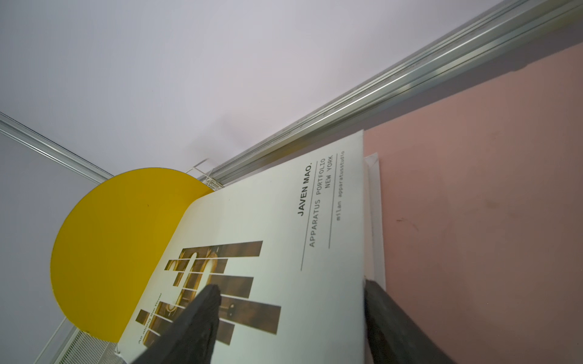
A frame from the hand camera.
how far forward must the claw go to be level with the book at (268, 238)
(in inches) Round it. About 2in along the axis.
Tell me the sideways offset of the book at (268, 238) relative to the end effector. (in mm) Around 13mm left.
